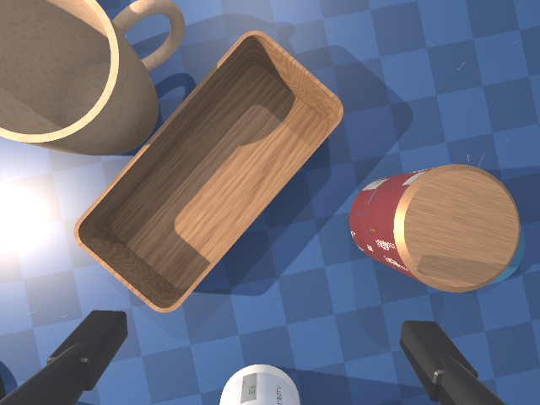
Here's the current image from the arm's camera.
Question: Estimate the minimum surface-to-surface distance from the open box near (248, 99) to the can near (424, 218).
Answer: about 5.3 cm

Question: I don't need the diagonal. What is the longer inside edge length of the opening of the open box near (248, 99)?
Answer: about 19.2 cm

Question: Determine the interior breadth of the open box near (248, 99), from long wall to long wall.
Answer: about 8.6 cm

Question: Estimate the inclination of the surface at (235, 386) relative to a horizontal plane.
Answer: about 90 degrees

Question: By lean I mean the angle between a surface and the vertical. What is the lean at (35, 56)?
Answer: about 4 degrees

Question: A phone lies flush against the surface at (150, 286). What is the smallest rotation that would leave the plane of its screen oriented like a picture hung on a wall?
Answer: about 0 degrees

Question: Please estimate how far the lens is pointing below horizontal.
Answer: about 89 degrees

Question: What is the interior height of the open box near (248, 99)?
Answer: about 5.5 cm

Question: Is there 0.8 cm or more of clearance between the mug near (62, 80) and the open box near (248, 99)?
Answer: yes

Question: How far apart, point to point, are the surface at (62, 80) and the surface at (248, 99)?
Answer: about 15.3 cm

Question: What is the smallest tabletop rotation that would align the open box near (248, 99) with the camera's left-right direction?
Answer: about 49 degrees

